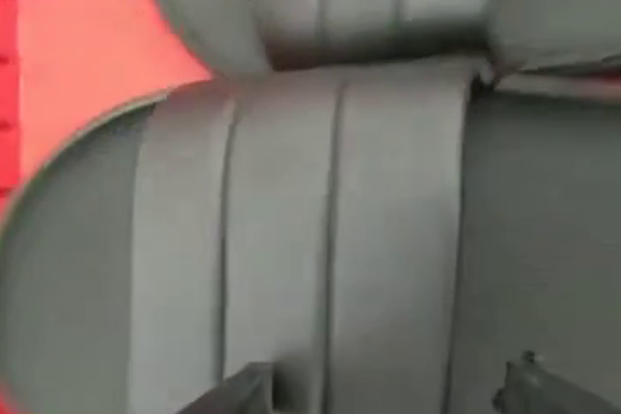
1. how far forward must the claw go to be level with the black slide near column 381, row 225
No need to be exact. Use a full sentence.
Depth-wise, along the approach, the black slide near column 381, row 225 lies in front of the fingers by 0.02 m.
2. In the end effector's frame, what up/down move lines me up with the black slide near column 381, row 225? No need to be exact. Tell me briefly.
The gripper should go 0.03 m up.
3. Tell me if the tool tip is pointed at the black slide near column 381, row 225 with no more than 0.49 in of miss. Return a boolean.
false
